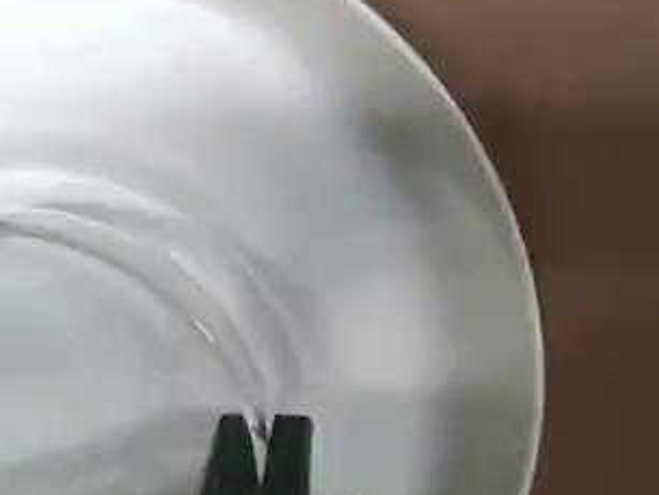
Tell me how far into the scene the white round disc located at <70, 24> sits, measured from the camera. Tell me briefly.
Answer: 15.1 cm or so.
Has the surface at <409, 442> got more than 40 cm of space between it and the camera? Answer yes or no.
Answer: No
Give me the depth of the surface at <195, 411>. Tell me briefly.
Answer: The camera is 17.2 cm from the surface at <195, 411>.
Checking: how far is the surface at <119, 132> from my camera right now? Tell me briefly.
Answer: Depth: 15.7 cm.
Range to the surface at <495, 191>? Tell me briefly.
Answer: Depth: 15.1 cm.
What's the camera depth reading for the surface at <271, 264>? Tell me briefly.
Answer: 16.4 cm from the camera.
Now find how far the surface at <119, 132> is from the white round disc located at <70, 24>. Tell me briefly.
Answer: I get 2.2 cm.
